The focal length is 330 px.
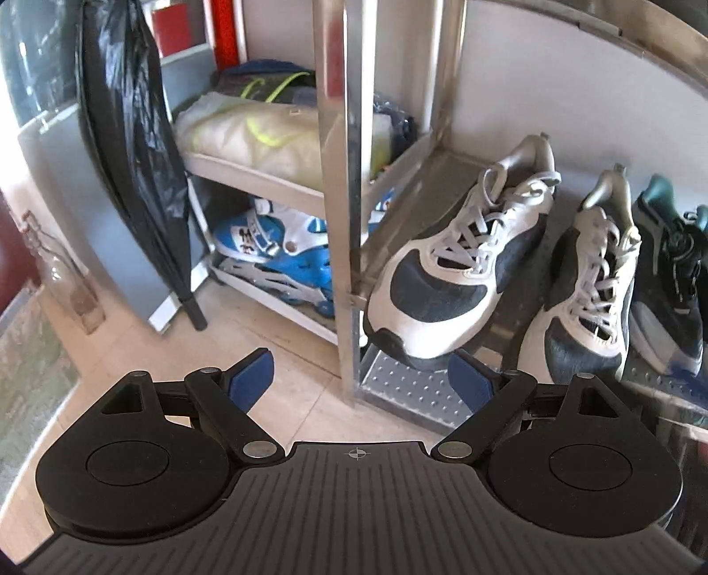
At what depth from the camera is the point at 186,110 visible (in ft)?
1.241

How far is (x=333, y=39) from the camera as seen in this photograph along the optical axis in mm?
133

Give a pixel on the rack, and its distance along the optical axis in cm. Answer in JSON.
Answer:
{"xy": [436, 177], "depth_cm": 41.0}

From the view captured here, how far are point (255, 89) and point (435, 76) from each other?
0.258 metres

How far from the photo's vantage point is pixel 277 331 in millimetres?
620

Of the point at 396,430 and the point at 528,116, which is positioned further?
the point at 396,430

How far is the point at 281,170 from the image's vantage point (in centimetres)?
33.5

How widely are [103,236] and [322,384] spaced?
0.440 meters

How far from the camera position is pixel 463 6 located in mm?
285

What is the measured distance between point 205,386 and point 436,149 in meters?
0.458

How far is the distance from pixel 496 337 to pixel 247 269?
0.452m

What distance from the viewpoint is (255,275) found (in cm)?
57.4

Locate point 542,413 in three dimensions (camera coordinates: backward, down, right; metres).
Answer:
(-0.085, 0.041, 0.056)

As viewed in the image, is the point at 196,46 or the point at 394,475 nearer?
the point at 394,475

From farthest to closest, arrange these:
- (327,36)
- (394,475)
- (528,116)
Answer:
(528,116)
(327,36)
(394,475)

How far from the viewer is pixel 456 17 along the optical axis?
29.7 cm

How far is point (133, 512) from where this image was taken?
36mm

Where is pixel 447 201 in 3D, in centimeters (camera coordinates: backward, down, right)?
(-37.8, -9.3, 10.2)
